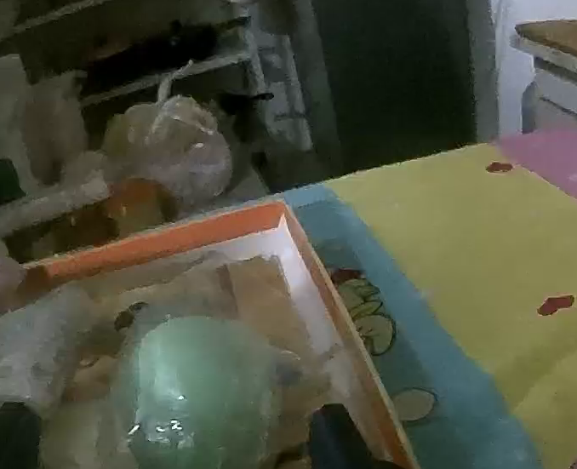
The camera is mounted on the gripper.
| more distant of the spot at pixel x=100, y=271 / the wrapped green plush at x=198, y=408 | spot at pixel x=100, y=271 |
| camera-to-spot at pixel x=183, y=178 distance (inches) | 37.7 |
| depth reading for the spot at pixel x=232, y=238 (inches) | 10.9 |
| which farther the spot at pixel x=339, y=464 vs the spot at pixel x=501, y=375 | spot at pixel x=501, y=375 |
| depth to the spot at pixel x=365, y=81 (inches) | 71.1 |
| depth to the spot at pixel x=327, y=75 (inches) | 69.1 |
